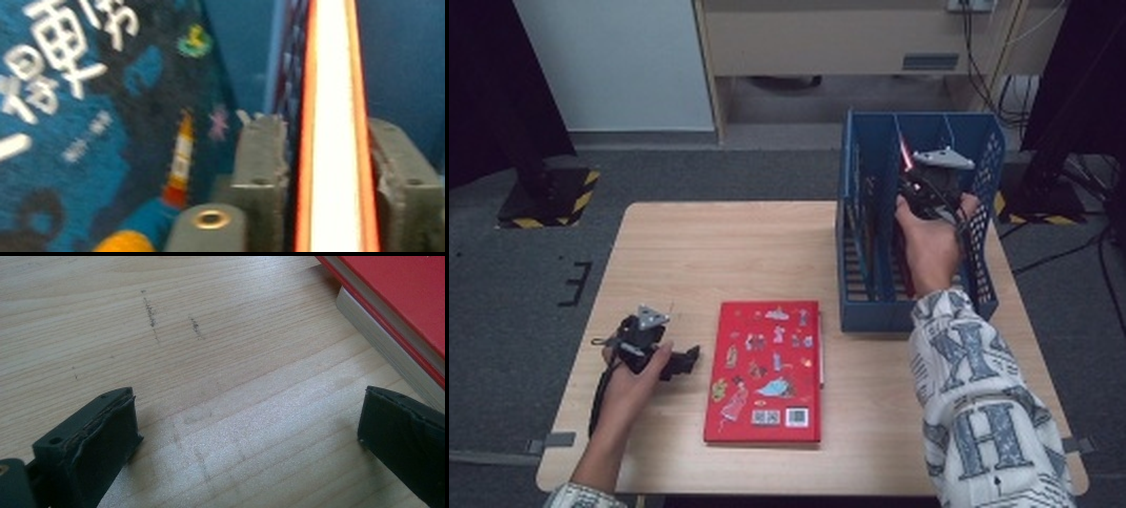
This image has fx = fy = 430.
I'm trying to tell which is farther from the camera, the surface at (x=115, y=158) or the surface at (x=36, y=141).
The surface at (x=115, y=158).
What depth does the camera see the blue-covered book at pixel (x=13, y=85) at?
11.9 cm.
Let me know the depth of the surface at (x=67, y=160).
13.6 cm.
